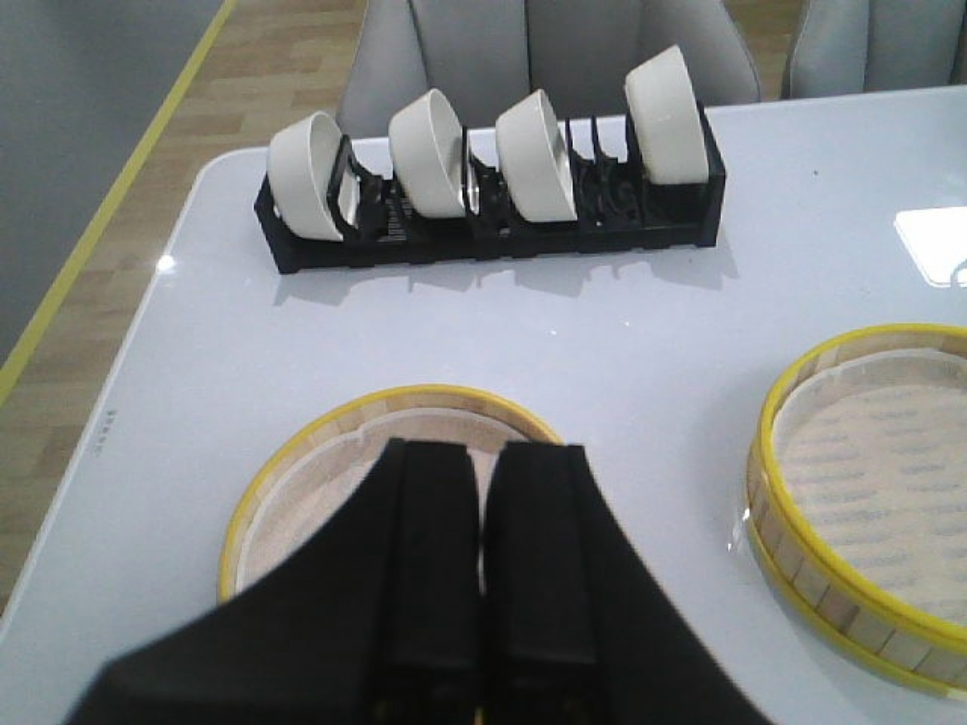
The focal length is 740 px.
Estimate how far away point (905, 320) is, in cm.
58.7
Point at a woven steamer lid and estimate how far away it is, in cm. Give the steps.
Pixel: (857, 459)
Edge pixels: (856, 331), (856, 654)
Size in pixels = 654 - 331 = 323 px
Actual size ≈ 20.3 cm
Depth = focal length · actual size / size in pixels = 740 · 20.3 / 323 = 46.5 cm
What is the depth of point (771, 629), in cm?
43.5
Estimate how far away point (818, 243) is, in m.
0.659
